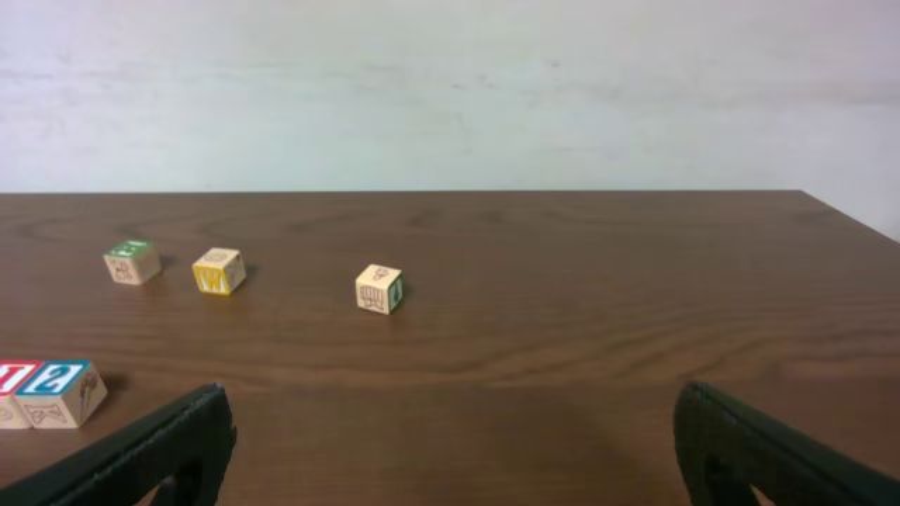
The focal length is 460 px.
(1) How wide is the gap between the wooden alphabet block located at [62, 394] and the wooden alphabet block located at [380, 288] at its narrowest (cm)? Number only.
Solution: 18.1
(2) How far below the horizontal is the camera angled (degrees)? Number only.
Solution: 31
